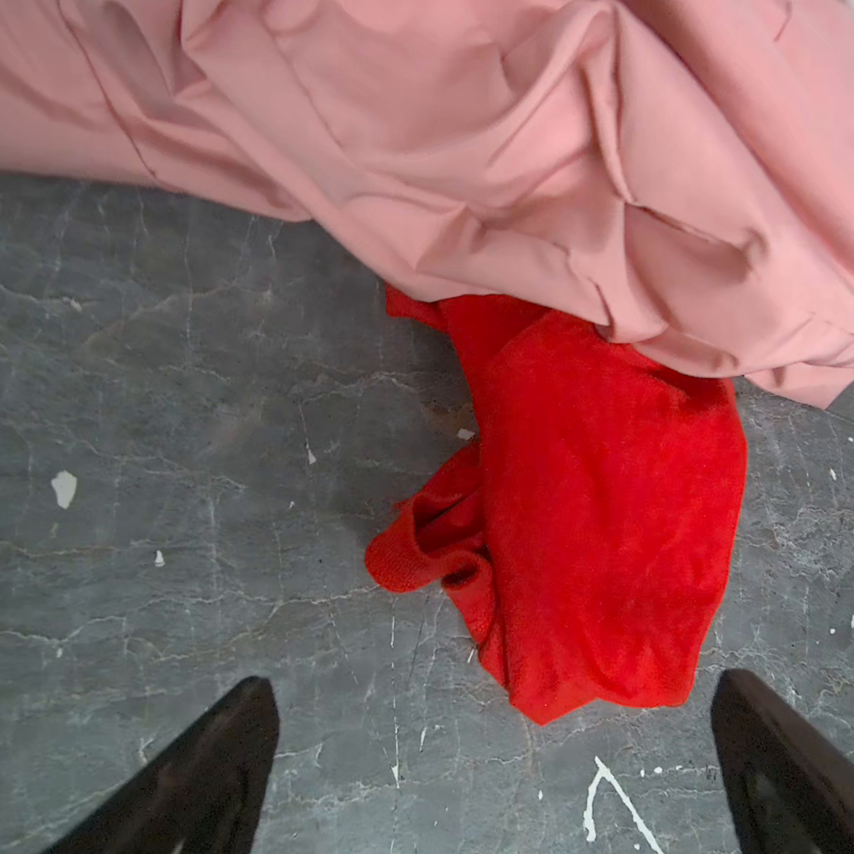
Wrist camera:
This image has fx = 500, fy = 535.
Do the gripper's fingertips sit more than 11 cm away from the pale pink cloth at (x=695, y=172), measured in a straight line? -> yep
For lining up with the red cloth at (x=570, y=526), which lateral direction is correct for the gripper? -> right
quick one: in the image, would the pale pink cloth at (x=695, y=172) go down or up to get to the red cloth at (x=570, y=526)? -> down
